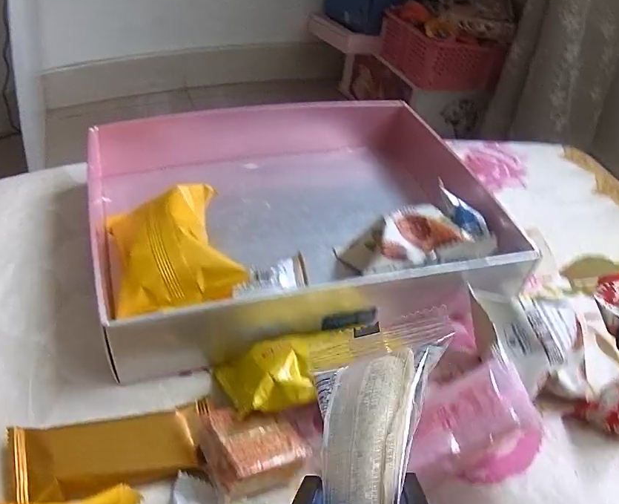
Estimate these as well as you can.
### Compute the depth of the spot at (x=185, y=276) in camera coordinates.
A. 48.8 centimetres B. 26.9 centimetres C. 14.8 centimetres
B

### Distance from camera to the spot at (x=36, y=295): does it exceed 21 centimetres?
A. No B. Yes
B

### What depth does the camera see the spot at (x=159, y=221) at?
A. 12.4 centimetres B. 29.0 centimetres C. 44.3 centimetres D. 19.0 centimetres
B

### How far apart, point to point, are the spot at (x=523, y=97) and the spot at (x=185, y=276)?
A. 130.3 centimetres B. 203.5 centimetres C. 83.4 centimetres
C

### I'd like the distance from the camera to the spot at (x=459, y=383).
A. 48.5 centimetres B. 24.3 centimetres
B

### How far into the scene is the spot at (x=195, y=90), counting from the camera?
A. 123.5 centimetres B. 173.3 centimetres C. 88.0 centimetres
A

